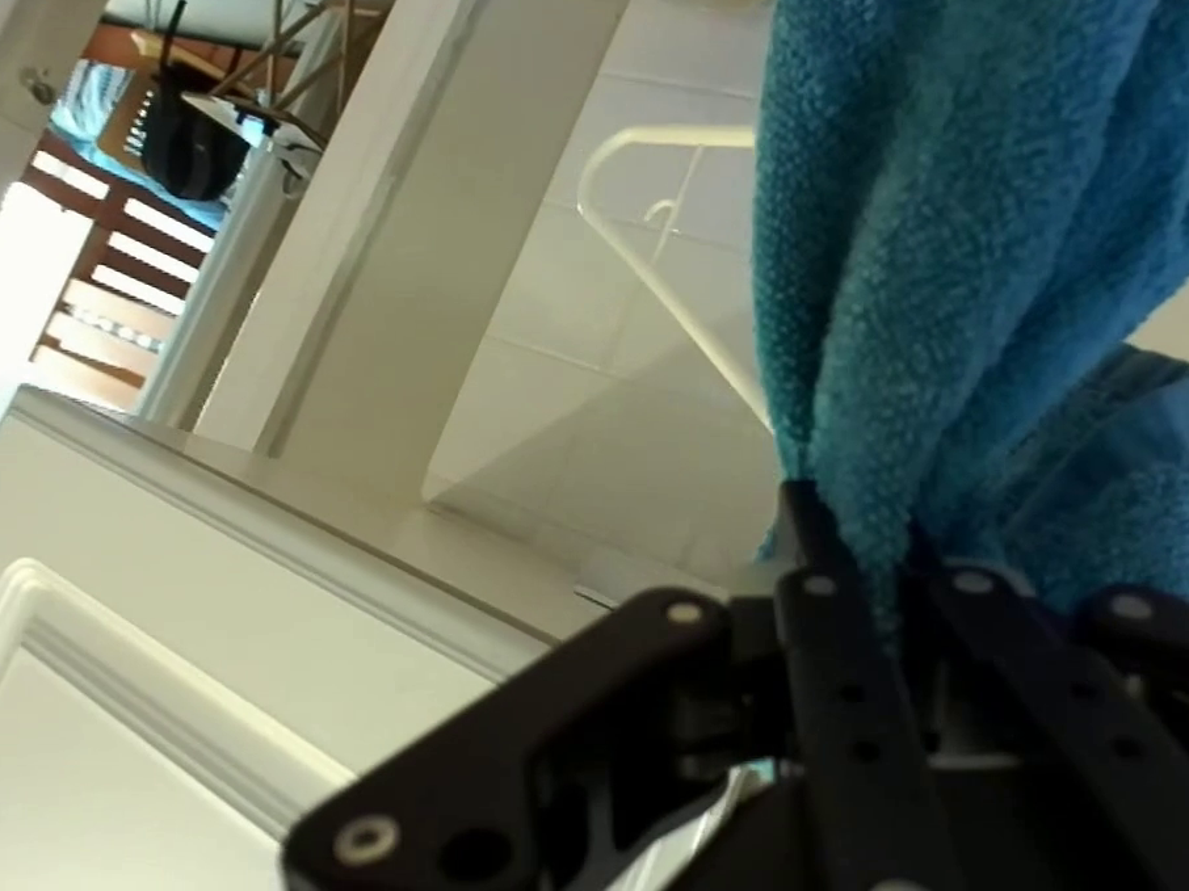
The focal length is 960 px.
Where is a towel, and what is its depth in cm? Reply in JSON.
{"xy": [1003, 186], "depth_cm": 13.3}
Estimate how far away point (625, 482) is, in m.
0.644
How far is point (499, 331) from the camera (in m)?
0.721
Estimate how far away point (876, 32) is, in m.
0.144
